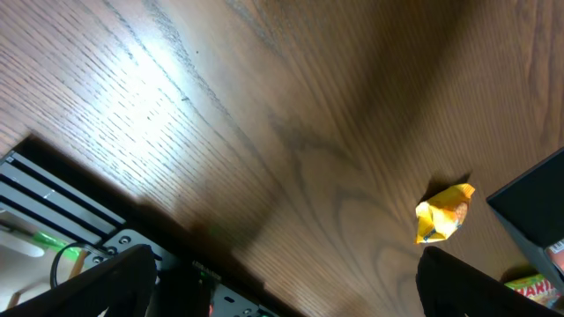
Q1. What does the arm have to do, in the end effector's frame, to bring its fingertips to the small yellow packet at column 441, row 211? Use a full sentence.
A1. It's 0.182 m right, 0.126 m down and 0.197 m forward in the gripper's frame.

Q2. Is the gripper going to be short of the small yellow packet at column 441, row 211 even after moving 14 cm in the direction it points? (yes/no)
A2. yes

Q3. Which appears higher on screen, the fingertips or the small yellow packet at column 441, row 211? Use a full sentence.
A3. The small yellow packet at column 441, row 211 is higher in the photo.

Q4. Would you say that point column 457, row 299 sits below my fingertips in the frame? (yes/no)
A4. Yes.

